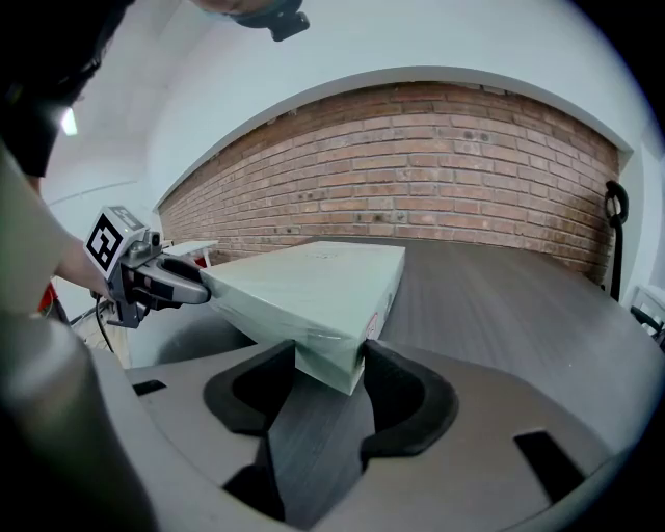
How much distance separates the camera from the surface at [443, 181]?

50.4 cm

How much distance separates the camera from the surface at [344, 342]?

8.5 cm

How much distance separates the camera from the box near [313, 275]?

14.4 cm

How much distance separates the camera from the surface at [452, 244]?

53.3 cm

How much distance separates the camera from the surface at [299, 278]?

14.0 cm

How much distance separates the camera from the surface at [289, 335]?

10.3 cm

